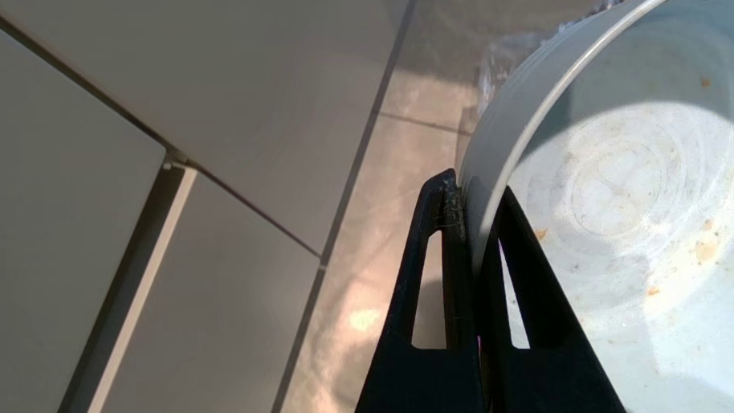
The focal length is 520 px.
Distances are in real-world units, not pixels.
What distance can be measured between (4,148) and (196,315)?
190 millimetres

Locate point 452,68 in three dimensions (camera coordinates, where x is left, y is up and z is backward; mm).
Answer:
(-131, 207, -779)

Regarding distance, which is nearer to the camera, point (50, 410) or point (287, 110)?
point (50, 410)

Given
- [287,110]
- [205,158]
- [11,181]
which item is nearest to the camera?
[11,181]

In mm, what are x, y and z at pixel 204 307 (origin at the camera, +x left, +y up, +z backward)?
(114, -72, -385)

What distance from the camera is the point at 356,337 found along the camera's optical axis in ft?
2.278

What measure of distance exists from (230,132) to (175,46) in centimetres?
8.2

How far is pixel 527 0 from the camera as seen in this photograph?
0.787m

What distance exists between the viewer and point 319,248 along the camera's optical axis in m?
0.607

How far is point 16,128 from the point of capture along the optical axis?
0.214m

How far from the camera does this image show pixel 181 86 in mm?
301

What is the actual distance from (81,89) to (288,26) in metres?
0.195

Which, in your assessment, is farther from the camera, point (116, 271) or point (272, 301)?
point (272, 301)

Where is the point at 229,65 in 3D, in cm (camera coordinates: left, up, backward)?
(8.5, 8.9, -34.0)

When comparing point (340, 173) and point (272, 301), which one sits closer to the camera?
point (272, 301)

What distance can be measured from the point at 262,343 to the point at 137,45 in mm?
320

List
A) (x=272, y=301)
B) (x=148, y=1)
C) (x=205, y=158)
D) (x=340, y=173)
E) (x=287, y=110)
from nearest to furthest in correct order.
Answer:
(x=148, y=1) < (x=205, y=158) < (x=287, y=110) < (x=272, y=301) < (x=340, y=173)

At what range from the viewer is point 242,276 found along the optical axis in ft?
1.405

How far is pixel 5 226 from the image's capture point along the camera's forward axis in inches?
8.69

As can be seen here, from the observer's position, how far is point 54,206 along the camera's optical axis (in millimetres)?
240

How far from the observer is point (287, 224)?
0.498 meters

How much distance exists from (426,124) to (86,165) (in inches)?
22.63

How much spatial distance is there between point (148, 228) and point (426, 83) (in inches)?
21.74
